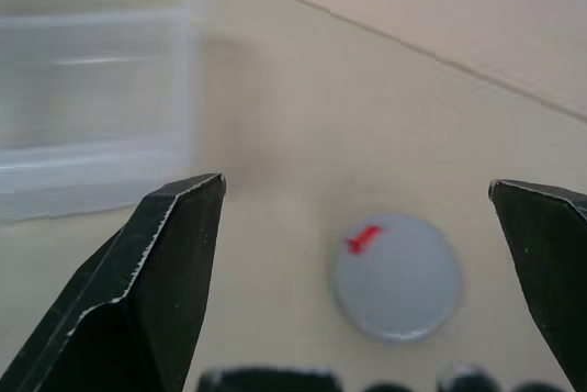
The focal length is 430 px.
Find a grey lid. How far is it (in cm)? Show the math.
Location: (396, 273)
Endpoints: (354, 225), (437, 327)
Size in the image = √((437 - 354)² + (327 - 225)²) = 132 px
Real size ≈ 4.7 cm
Depth = focal length × real size / size in the image = 430 × 4.7 / 132 = 15.3 cm
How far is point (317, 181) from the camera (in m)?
0.184
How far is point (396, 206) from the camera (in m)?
0.177
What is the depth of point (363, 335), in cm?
14.7
